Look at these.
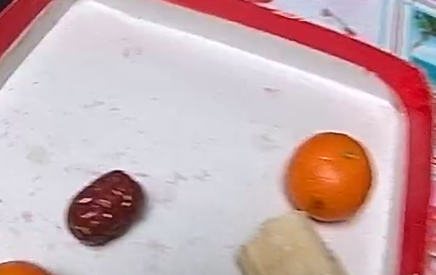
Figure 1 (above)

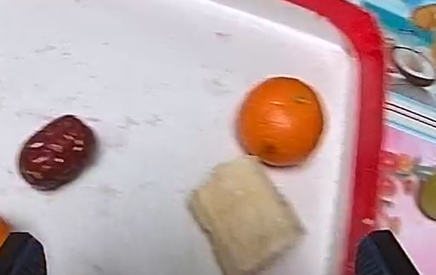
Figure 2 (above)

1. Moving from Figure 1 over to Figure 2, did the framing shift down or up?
down
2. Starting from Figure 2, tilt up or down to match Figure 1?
up
